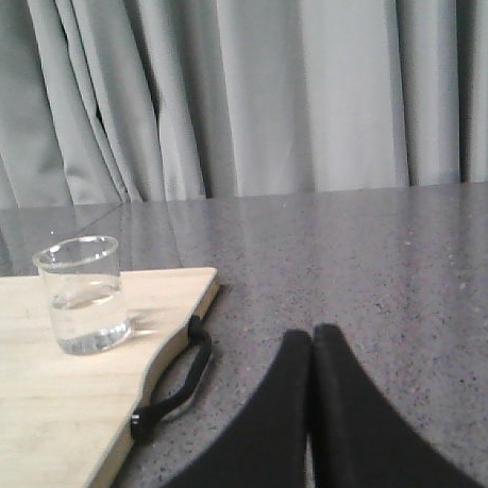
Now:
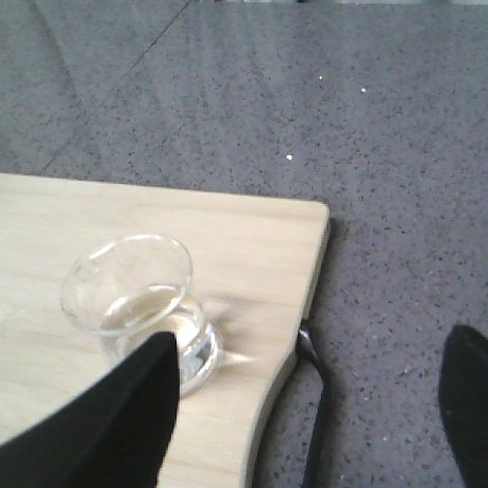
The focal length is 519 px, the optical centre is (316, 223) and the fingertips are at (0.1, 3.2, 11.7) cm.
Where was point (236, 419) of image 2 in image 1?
[141, 354]
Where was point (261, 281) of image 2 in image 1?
[165, 301]
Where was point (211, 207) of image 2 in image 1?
[131, 277]
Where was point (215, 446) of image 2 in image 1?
[124, 366]
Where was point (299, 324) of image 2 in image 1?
[190, 315]
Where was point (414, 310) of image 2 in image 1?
[274, 315]
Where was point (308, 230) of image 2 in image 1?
[201, 278]
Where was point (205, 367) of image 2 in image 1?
[121, 338]
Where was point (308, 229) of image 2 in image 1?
[201, 278]
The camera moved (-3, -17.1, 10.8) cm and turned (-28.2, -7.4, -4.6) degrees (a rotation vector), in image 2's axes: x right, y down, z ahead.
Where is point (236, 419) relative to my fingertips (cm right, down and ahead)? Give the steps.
Same point in image 1: (141, 354)
Lens distortion: small
With the camera's turn undone = (141, 354) rotated by (28.2, 7.4, 4.6) degrees = (214, 82)
Disparity in y = 82 - 419 = -337 px
Pixels from centre = 82 - 223 = -141 px
Depth = (focal length * move down - pixels from centre * move ahead) / disparity = (519 * (-17.1) - (-141) * 10.8) / (-337) = (-8874.9 - (-1522.8)) / (-337) = -7352.1 / (-337) = 21.8 cm
Right of the camera = (x - centre x) * depth / focal length = (236 - 316) * 21.8 / 519 = -3.4 cm
Down from the camera = (y - centre y) * depth / focal length = (419 - 223) * 21.8 / 519 = 8.2 cm
From the fingertips = (right, down, depth) - fingertips = (-3.4, 8.2, 21.8) - (0.1, 3.2, 11.7) = (-3.5, 5.0, 10.1) cm
Between the fingers? no
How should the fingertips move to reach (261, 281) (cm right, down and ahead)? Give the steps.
Same point in image 1: (165, 301)
Lens distortion: small
With the camera's turn undone = (165, 301) rotated by (28.2, 7.4, 4.6) degrees = (235, 29)
Disparity in y = 29 - 281 = -252 px
Pixels from centre = 29 - 223 = -194 px
Depth = (focal length * move down - pixels from centre * move ahead) / disparity = (519 * (-17.1) - (-194) * 10.8) / (-252) = (-8874.9 - (-2095.2)) / (-252) = -6779.7 / (-252) = 26.9 cm
Right of the camera = (x - centre x) * depth / focal length = (261 - 316) * 26.9 / 519 = -2.9 cm
Down from the camera = (y - centre y) * depth / focal length = (281 - 223) * 26.9 / 519 = 3.0 cm
From the fingertips = (right, down, depth) - fingertips = (-2.9, 3.0, 26.9) - (0.1, 3.2, 11.7) = (-3.0, -0.2, 15.2) cm
Between the fingers? no
